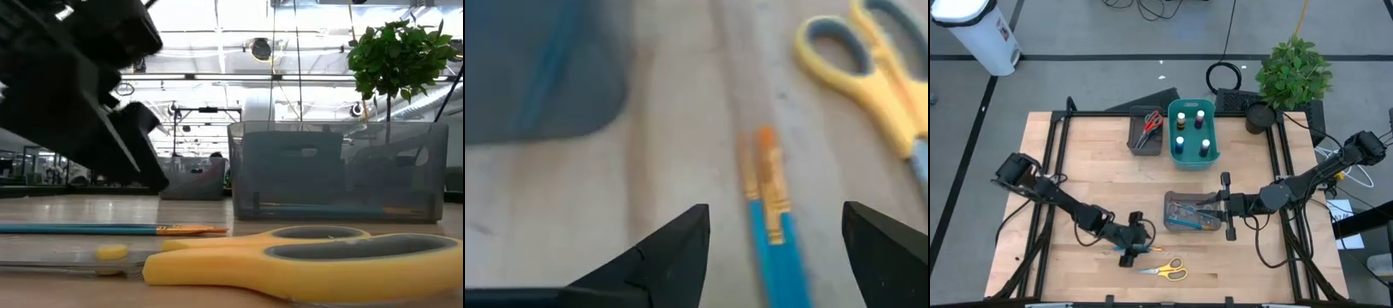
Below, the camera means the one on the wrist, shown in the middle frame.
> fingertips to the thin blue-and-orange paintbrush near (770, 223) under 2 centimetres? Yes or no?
No
